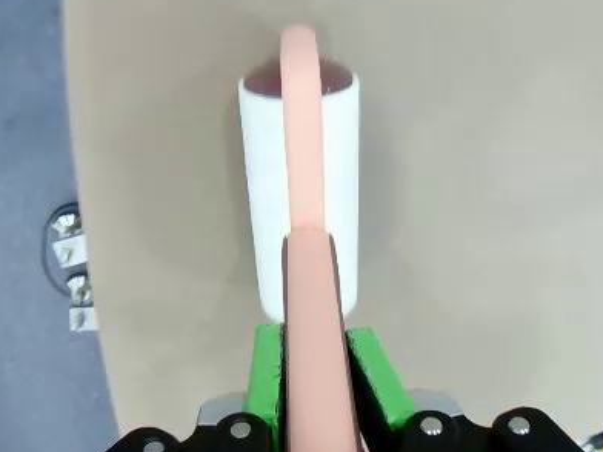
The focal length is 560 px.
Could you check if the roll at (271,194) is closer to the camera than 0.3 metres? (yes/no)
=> yes
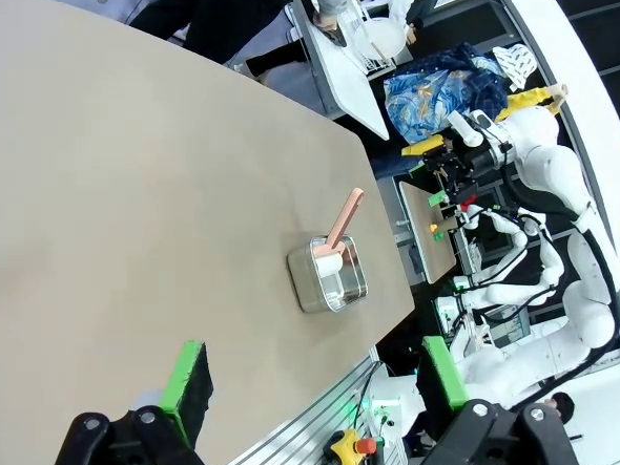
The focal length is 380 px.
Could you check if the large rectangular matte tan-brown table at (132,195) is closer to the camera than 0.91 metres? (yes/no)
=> yes
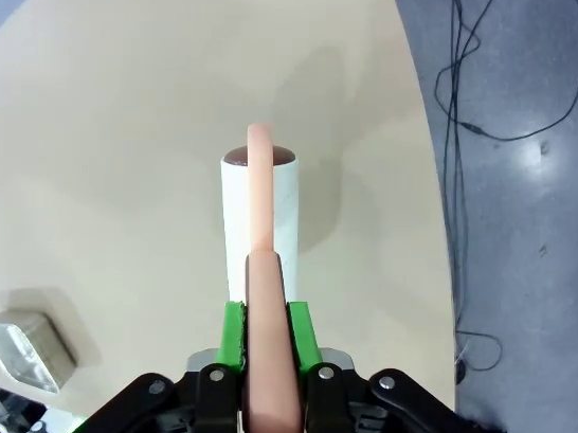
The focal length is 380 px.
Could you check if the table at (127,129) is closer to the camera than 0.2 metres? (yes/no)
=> no
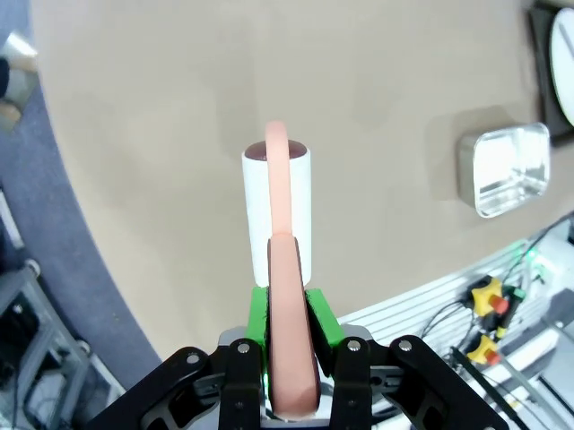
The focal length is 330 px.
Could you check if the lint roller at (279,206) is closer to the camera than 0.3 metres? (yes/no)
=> yes
